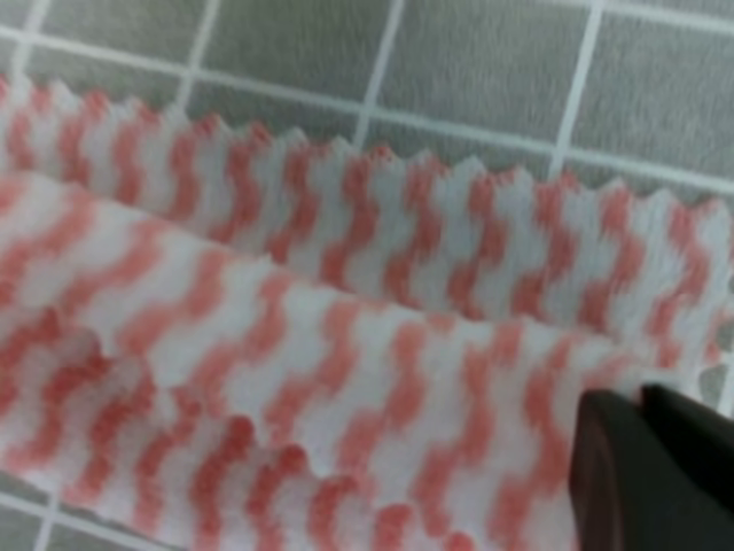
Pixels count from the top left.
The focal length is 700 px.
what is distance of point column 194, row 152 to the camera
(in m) 0.170 metres.
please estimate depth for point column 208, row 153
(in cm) 17.0 centimetres.
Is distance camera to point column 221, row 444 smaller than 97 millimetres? No.
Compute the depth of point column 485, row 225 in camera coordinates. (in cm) 15.8 centimetres.
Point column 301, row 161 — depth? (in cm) 16.7 centimetres.
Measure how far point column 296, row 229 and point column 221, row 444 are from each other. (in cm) 5.2 centimetres.
